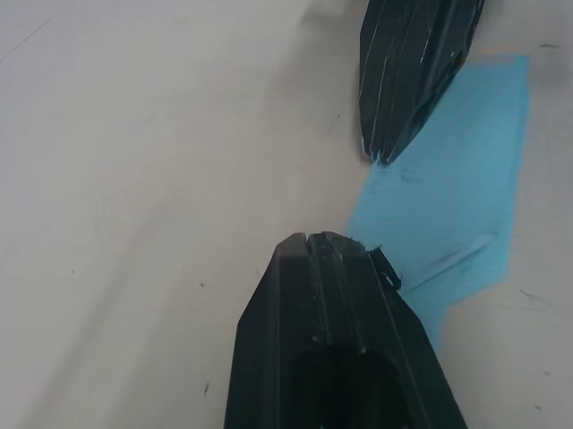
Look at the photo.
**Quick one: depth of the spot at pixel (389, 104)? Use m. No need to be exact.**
I'd estimate 0.10 metres.

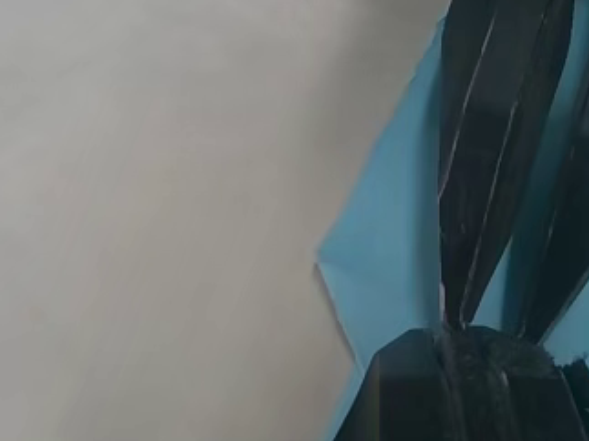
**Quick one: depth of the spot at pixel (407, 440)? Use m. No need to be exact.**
I'd estimate 0.06 metres.

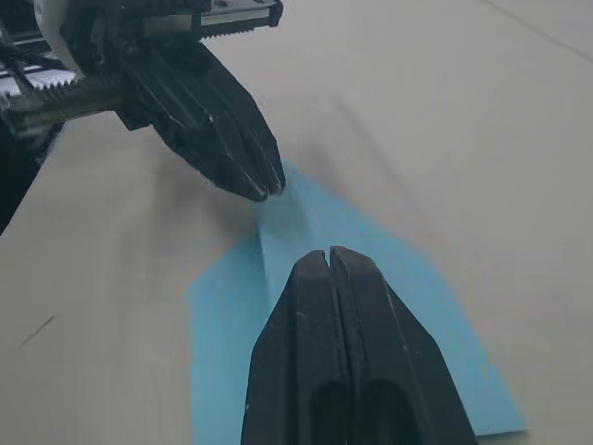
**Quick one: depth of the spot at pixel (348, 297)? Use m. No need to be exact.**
I'd estimate 0.07 metres.

